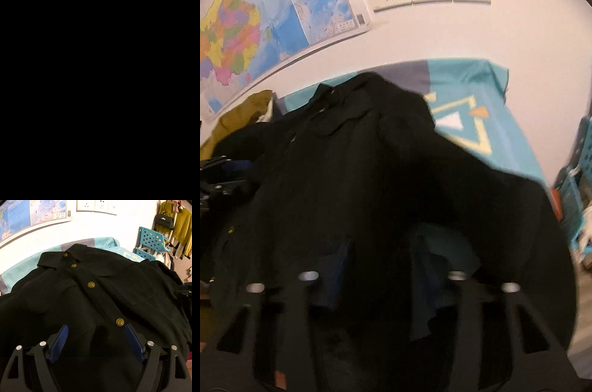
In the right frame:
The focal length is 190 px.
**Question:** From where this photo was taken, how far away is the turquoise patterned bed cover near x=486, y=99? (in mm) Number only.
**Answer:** 249

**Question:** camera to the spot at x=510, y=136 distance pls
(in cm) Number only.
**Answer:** 19.3

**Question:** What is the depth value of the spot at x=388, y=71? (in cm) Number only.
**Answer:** 35.9

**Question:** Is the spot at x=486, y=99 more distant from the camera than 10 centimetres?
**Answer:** Yep

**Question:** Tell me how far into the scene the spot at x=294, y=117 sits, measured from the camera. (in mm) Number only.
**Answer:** 313

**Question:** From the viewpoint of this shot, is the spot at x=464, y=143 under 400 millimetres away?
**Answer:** Yep

